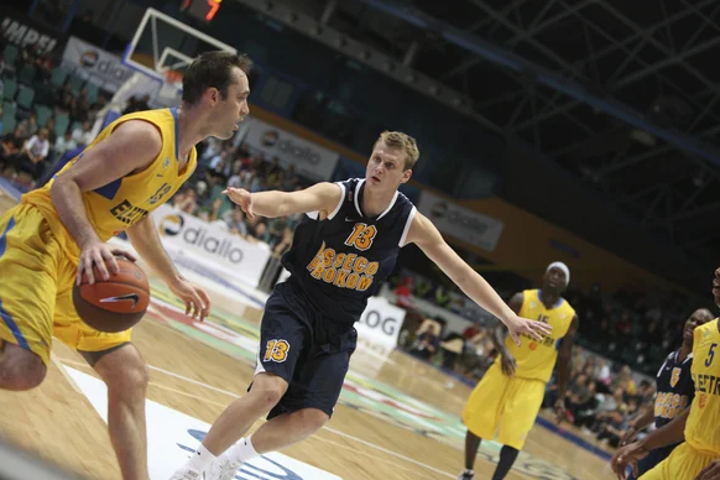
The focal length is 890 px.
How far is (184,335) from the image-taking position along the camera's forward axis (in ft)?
30.9

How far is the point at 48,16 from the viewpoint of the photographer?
23.4m

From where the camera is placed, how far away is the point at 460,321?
21.0 m

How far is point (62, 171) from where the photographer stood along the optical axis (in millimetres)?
3255

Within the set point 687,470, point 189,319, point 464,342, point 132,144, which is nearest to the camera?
point 132,144

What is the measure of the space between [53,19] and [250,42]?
549cm

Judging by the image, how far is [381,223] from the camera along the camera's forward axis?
471 centimetres

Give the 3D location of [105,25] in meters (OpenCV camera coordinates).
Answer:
(-6.89, -5.82, 24.08)

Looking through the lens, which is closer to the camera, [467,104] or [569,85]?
[569,85]

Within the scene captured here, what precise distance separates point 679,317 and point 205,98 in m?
25.1

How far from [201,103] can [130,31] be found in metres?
22.3

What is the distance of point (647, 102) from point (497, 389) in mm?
17978

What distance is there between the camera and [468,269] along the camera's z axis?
4759mm

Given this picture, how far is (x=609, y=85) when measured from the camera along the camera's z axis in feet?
70.7

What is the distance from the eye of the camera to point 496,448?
11001 mm

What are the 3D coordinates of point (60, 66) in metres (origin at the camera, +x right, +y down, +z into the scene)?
(-7.59, -4.40, 22.47)

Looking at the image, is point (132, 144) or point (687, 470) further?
point (687, 470)

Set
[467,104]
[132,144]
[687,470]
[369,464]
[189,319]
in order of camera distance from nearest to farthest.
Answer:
[132,144], [687,470], [369,464], [189,319], [467,104]

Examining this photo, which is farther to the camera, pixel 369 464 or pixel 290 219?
pixel 290 219

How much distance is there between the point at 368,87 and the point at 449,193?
4270 mm

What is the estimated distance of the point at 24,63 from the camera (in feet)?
69.1

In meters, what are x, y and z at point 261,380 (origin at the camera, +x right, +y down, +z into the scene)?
(-0.46, 0.66, 4.18)

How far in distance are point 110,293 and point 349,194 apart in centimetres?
184
